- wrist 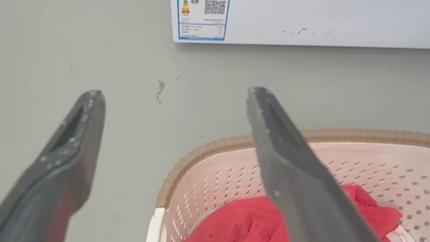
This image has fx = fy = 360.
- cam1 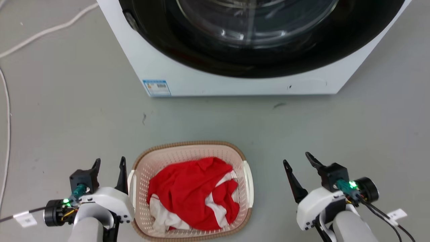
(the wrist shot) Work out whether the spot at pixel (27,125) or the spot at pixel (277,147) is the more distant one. The spot at pixel (27,125)
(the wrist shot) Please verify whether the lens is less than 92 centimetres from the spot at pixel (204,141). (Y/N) Y
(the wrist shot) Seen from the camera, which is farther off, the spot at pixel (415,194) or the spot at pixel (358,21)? The spot at pixel (358,21)
